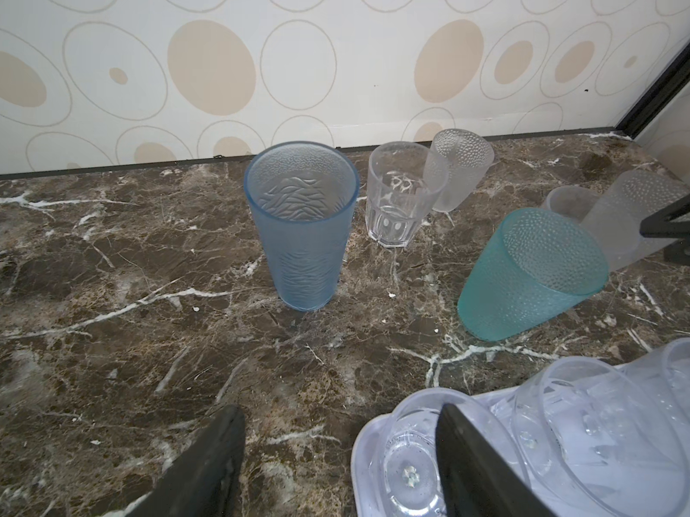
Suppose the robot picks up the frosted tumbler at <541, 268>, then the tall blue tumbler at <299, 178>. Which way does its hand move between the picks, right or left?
left

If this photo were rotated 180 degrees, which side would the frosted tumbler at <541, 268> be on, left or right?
left

